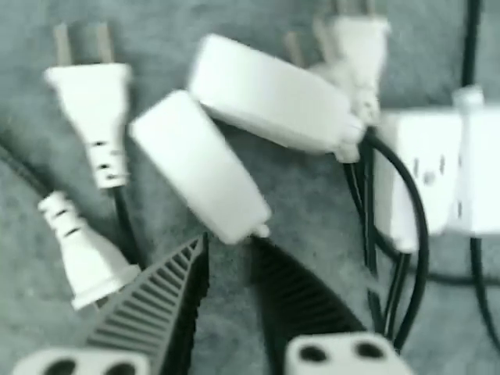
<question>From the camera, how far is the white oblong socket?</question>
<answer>approximately 9.9 centimetres</answer>
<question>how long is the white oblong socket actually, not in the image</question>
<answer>approximately 4.7 centimetres</answer>
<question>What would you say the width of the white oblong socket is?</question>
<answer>approximately 2.0 centimetres</answer>
